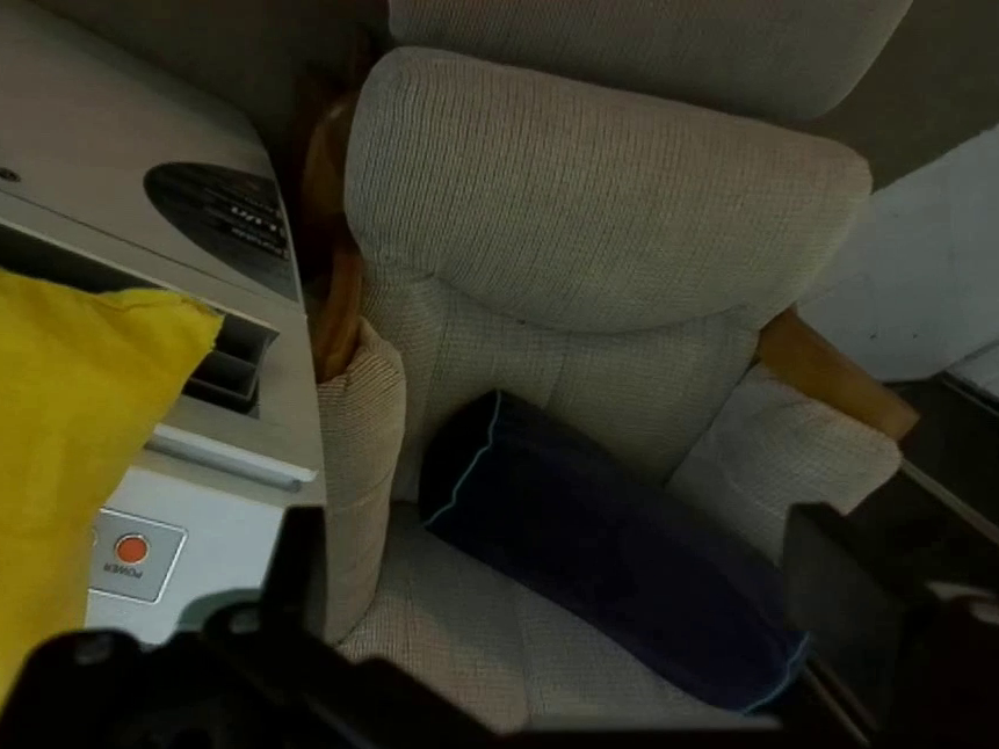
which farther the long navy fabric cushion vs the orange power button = long navy fabric cushion
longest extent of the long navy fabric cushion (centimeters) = 46.9
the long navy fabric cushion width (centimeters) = 16.0
